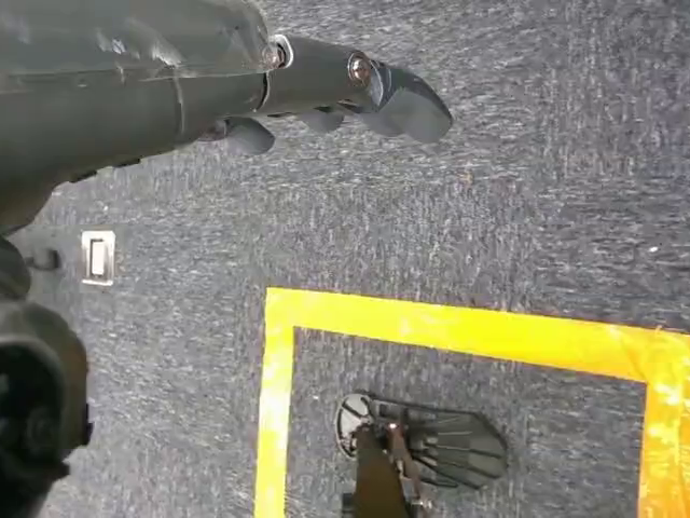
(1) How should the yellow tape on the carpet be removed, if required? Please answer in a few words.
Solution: Peel it slowly from one end.
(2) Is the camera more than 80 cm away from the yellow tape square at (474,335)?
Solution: no
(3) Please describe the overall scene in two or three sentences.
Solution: The photo looks down on a grey carpeted floor, with a dark robotic hand extending in from the left. Yellow tape marks out an angular outline on the carpet, and a dark, ribbed, foot-like object stands within it. A small, pale rectangular fitting is also visible on the floor towards the left.
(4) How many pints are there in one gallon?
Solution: There are eight pints in one gallon.
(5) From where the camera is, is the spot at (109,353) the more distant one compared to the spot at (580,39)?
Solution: yes
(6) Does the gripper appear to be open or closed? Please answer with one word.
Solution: Open
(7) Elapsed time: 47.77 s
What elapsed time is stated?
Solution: The stated elapsed time is 47.77 s.
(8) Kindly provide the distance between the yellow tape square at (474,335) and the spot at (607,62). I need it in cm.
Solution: 34.1
